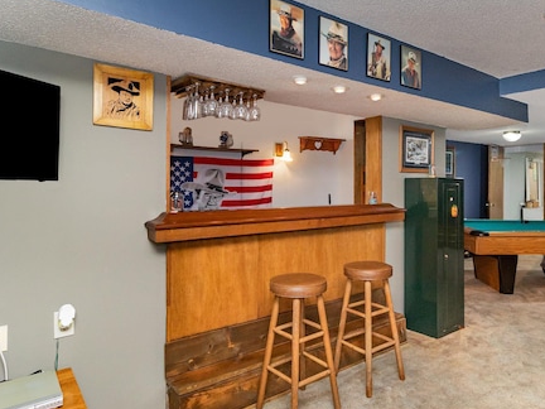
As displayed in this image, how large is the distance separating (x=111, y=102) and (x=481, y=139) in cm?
600

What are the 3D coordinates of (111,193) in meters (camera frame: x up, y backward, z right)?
(0.06, -2.15, -0.80)

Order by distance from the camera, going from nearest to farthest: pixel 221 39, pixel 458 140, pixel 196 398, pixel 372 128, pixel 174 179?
pixel 221 39 → pixel 196 398 → pixel 372 128 → pixel 174 179 → pixel 458 140

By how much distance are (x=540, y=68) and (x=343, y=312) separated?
246cm

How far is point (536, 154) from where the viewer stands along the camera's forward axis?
700cm

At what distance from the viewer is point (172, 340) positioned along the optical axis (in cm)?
235

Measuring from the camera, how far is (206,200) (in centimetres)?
480

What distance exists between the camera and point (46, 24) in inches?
64.7

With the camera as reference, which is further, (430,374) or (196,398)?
(430,374)

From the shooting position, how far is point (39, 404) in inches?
64.7

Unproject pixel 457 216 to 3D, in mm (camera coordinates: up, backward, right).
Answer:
(-103, -3375, 1613)

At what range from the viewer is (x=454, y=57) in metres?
2.79

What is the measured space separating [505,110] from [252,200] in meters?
3.10

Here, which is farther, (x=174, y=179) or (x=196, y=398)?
(x=174, y=179)

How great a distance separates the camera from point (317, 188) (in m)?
6.00

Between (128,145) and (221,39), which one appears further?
(128,145)

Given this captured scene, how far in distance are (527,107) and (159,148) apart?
3530 mm

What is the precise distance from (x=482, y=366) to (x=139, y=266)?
235 cm

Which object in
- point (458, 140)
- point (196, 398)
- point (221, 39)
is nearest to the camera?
point (221, 39)

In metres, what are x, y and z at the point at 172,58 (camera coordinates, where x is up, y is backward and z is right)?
(0.70, -1.99, -0.47)

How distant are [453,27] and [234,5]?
130 cm

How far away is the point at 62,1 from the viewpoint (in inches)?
56.8

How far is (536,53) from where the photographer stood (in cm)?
264
